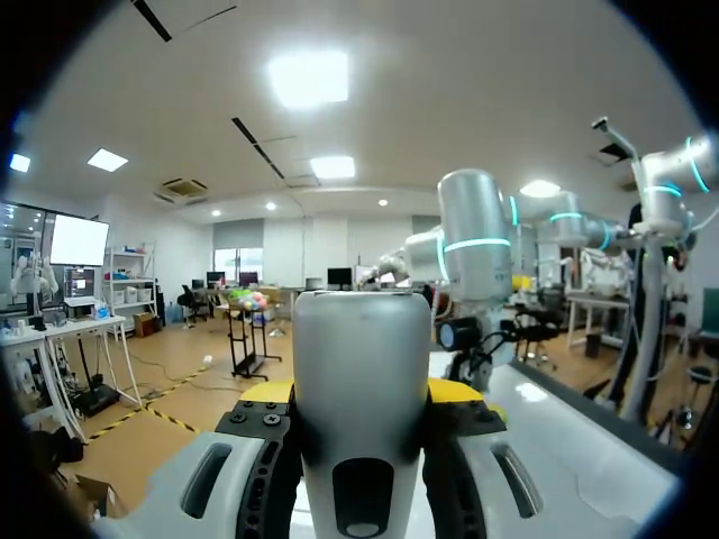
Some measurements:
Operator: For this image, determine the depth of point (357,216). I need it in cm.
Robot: 533.4 cm
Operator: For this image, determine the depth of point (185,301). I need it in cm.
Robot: 373.8 cm
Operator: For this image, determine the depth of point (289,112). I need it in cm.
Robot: 184.2 cm
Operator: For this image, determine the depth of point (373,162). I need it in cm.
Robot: 313.4 cm
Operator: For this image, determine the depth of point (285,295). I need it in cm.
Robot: 527.2 cm
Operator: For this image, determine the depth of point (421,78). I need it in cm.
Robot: 141.5 cm
